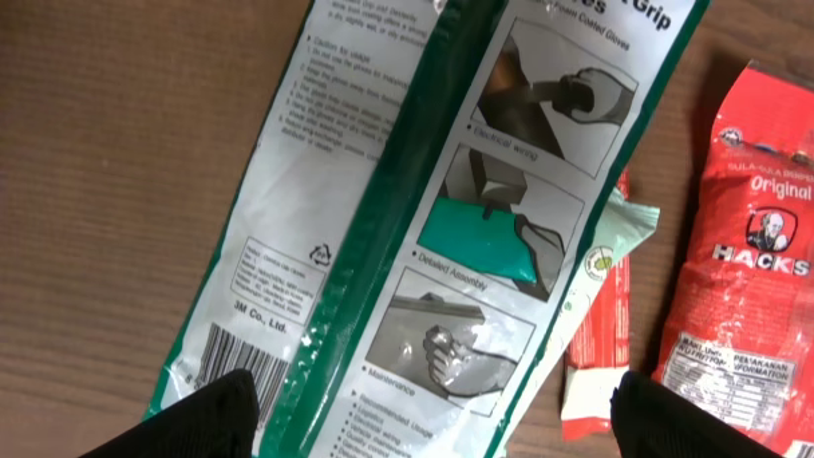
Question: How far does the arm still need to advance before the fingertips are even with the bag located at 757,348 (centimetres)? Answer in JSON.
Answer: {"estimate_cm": 6.2}

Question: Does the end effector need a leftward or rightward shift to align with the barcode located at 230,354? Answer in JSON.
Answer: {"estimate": "left"}

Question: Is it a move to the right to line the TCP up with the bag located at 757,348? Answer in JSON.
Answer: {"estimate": true}

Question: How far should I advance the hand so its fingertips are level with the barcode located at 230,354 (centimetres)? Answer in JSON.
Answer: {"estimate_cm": 5.7}

